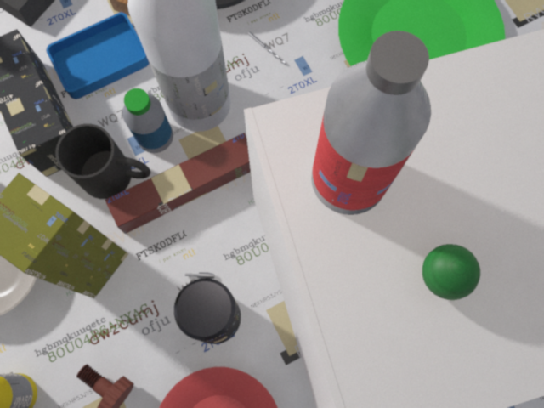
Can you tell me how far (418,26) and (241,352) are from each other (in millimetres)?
523

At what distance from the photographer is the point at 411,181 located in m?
0.477

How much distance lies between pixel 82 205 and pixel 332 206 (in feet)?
1.404

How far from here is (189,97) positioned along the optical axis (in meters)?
0.688

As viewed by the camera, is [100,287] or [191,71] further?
[100,287]

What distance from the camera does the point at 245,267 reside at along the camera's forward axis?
73.8 centimetres

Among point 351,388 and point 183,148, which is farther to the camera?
point 183,148

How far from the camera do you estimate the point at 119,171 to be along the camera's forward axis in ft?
2.358

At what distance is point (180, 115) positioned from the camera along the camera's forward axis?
746 millimetres

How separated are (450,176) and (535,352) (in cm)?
15.3

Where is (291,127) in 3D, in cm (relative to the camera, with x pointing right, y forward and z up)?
(1.7, 49.0, 6.6)

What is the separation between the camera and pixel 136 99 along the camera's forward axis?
0.678 metres

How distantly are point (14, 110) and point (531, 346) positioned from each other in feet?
2.048

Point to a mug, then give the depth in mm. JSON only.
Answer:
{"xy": [91, 156], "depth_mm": 775}

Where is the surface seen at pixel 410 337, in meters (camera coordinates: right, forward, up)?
(0.107, 0.442, -0.104)

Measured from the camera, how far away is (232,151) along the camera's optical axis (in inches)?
29.07

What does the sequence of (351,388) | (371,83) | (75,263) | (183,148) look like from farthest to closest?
(183,148) → (75,263) → (351,388) → (371,83)

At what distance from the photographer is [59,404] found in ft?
2.272
